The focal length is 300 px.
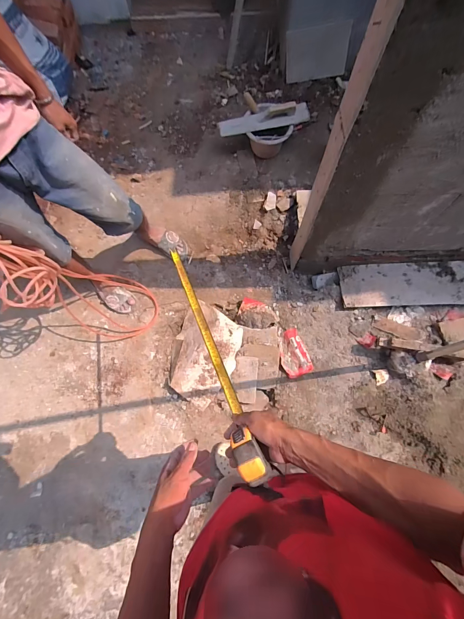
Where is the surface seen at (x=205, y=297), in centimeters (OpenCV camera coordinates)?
(-13.0, -6.1, 148.9)

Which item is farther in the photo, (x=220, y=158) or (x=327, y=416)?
(x=220, y=158)

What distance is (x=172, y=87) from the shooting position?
5.641 feet

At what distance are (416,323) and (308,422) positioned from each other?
0.667 metres

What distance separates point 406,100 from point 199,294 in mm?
1048

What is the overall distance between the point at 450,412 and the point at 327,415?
0.465 metres

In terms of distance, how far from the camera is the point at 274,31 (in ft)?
5.343

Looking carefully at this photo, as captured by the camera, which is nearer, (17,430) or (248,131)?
(17,430)

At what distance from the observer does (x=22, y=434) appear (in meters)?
1.233

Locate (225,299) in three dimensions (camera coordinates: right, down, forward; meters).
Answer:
(-0.034, -0.051, 1.493)

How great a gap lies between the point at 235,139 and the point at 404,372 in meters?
1.366

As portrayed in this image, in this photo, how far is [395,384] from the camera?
1.282 m

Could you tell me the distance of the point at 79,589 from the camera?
1054mm

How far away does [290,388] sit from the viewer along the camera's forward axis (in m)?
1.346

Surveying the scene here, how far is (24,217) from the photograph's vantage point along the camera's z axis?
801 mm

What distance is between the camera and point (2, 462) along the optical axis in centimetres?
119.9

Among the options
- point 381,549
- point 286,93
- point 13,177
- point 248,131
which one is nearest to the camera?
point 381,549

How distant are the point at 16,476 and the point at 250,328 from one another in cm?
111.8

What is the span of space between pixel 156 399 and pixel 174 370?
0.144m

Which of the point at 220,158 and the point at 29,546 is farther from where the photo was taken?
the point at 220,158

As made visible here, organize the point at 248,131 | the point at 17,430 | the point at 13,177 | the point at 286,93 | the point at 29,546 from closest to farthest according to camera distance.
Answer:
1. the point at 13,177
2. the point at 29,546
3. the point at 17,430
4. the point at 248,131
5. the point at 286,93

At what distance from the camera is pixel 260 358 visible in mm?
1364

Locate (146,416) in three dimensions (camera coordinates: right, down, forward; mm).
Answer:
(-363, 452, 1277)
